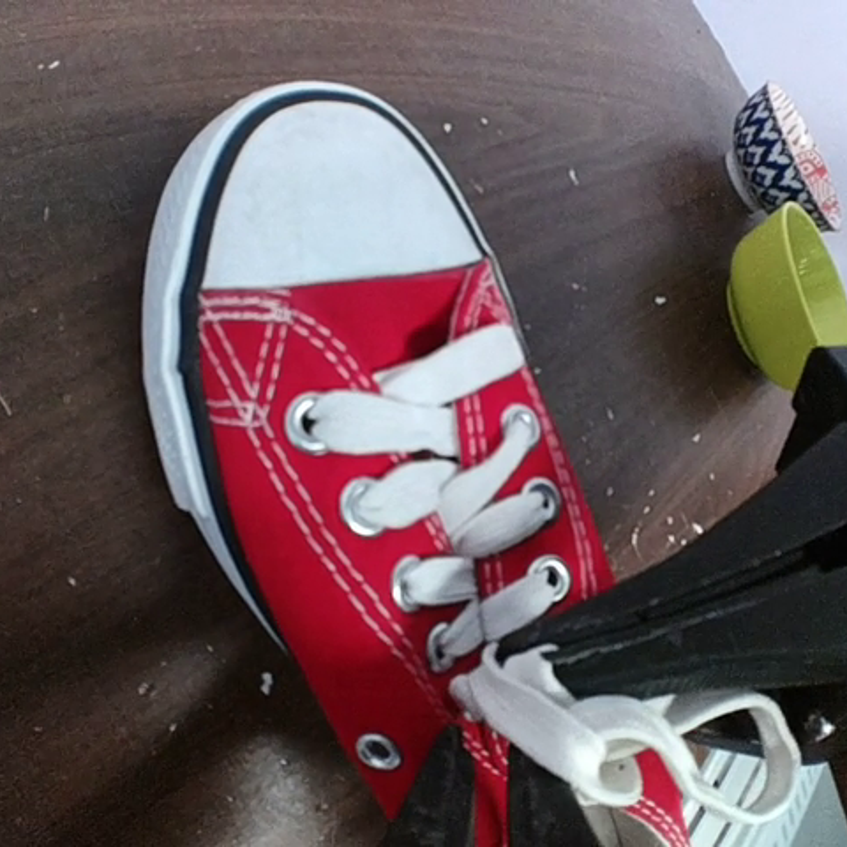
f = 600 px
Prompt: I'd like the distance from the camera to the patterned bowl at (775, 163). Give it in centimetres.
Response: About 31.4 centimetres

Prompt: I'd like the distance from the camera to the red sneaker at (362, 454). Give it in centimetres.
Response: About 9.6 centimetres

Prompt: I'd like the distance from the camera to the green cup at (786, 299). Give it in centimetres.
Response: About 25.8 centimetres

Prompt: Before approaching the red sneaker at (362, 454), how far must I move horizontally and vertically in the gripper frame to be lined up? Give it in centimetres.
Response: Left 2.2 centimetres / up 4.5 centimetres

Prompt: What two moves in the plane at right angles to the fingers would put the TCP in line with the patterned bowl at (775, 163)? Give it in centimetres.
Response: Right 17.6 centimetres / up 11.6 centimetres

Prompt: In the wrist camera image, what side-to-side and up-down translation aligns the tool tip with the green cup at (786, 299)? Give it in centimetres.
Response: Right 14.2 centimetres / up 4.3 centimetres

